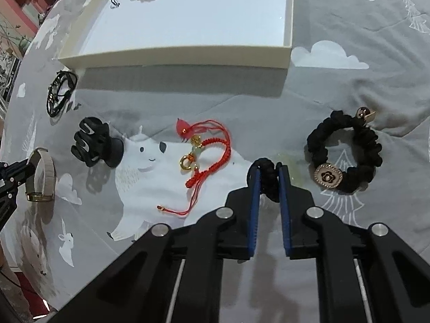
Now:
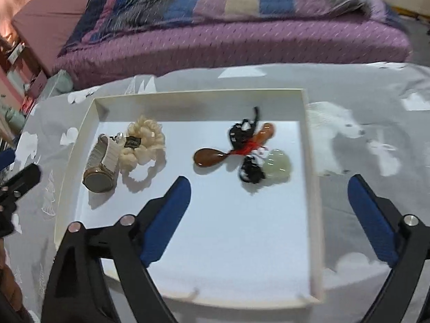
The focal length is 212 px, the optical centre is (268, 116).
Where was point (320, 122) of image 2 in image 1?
out of view
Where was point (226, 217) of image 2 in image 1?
[217, 5]
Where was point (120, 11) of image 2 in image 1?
out of view
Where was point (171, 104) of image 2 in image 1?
out of view
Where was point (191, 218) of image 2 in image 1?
[188, 9]
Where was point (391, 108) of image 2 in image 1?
out of view
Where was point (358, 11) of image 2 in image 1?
out of view
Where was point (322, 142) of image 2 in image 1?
out of view
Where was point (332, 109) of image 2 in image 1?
out of view
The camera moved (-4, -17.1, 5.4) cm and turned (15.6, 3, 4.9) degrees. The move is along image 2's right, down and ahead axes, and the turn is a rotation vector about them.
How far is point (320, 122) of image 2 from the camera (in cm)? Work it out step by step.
In image 1: out of view, so can't triangulate
Estimated depth ≈ 26.8 cm
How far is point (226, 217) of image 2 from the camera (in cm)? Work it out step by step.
In image 1: (217, 5)
Lens distortion: too large to triangulate
Estimated depth ≈ 20.4 cm
